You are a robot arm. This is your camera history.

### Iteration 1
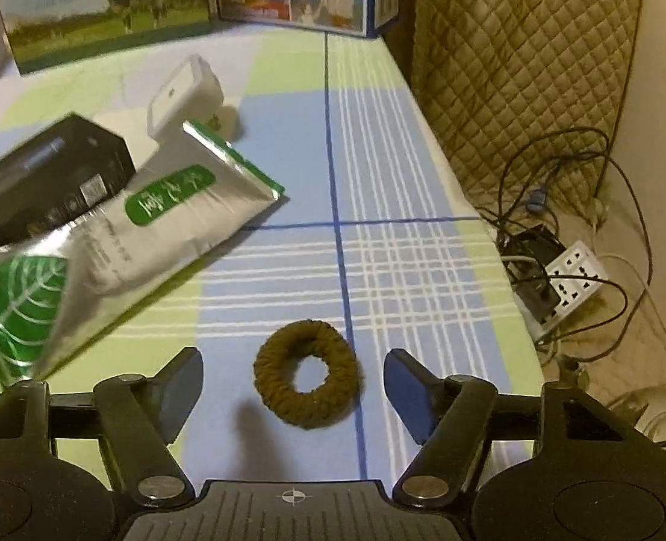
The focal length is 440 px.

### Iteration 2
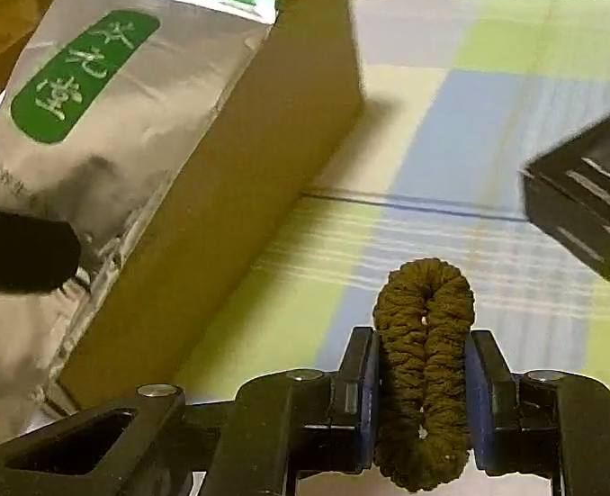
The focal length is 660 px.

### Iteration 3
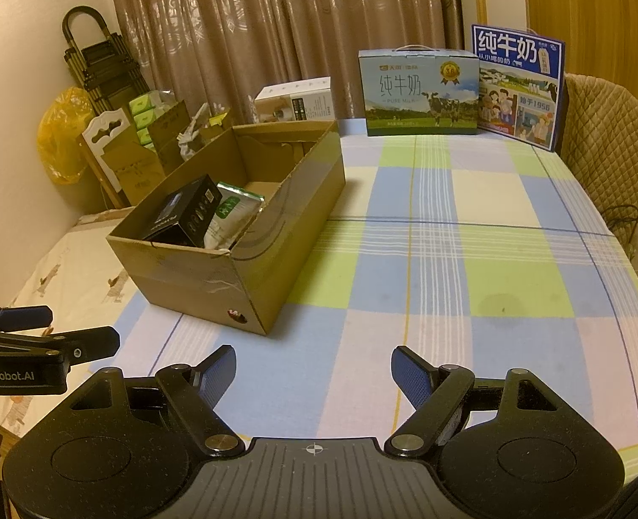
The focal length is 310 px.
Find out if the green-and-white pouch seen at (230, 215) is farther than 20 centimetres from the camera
yep

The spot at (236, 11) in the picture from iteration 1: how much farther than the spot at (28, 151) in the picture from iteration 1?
~25.3 centimetres

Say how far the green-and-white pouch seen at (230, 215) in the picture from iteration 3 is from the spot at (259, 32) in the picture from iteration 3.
~146.4 centimetres

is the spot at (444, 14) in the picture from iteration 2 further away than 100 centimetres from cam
nope

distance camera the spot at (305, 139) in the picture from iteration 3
~52.4 centimetres

